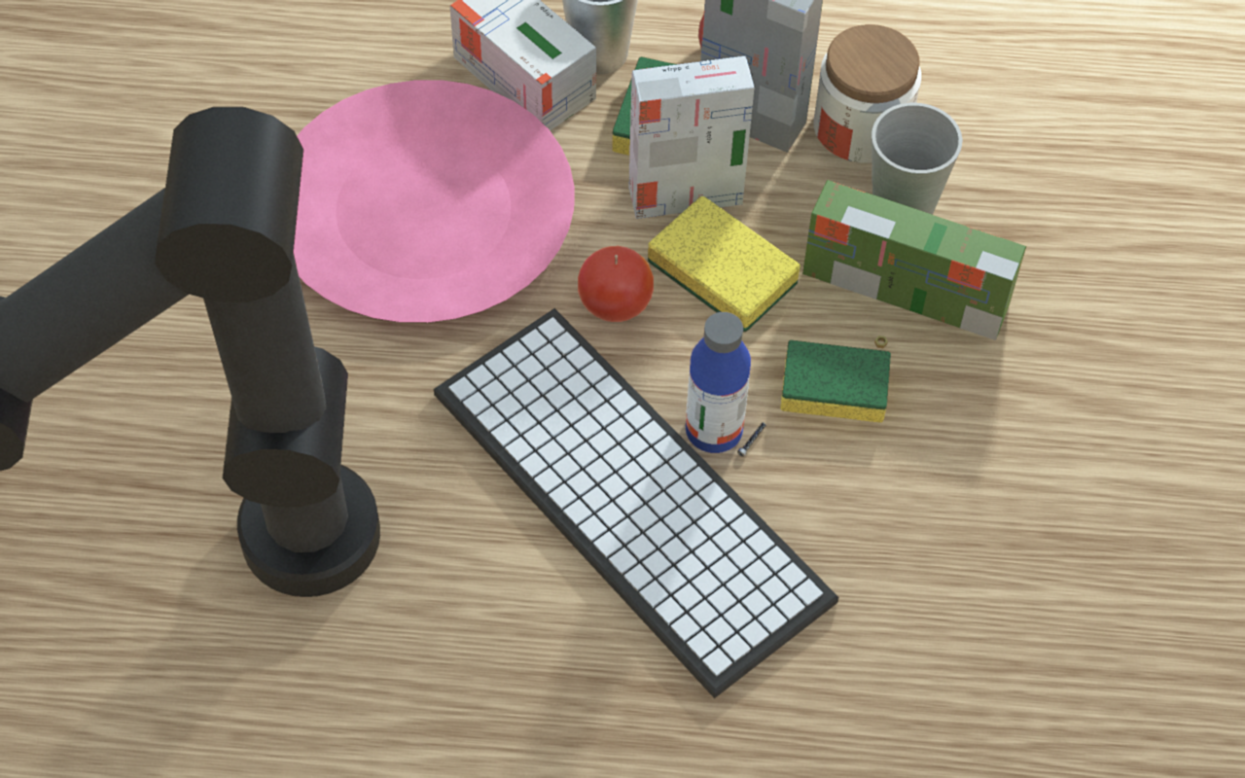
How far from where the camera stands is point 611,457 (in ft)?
5.76

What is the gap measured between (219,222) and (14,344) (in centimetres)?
17.9

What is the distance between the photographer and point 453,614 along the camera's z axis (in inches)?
66.77

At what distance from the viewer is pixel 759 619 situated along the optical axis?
1680mm

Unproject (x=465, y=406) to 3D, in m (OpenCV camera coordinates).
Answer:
(-0.130, 0.015, 1.783)

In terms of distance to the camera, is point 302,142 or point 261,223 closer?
point 261,223

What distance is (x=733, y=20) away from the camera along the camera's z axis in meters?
1.84

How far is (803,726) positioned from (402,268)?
539 millimetres

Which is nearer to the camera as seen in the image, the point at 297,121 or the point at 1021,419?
the point at 1021,419

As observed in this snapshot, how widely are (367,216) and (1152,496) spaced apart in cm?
71.6

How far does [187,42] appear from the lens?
2.01m

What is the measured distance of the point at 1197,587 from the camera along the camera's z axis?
1.72 m

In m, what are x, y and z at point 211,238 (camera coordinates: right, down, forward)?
(-0.251, -0.092, 1.313)

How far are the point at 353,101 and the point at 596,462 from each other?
0.44 m

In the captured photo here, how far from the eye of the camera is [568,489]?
5.704 ft

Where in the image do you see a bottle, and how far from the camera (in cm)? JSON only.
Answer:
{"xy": [718, 385], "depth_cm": 169.1}

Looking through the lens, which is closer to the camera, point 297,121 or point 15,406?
point 15,406

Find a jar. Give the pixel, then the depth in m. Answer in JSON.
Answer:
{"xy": [863, 87], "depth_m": 1.866}

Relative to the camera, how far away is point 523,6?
6.380 ft
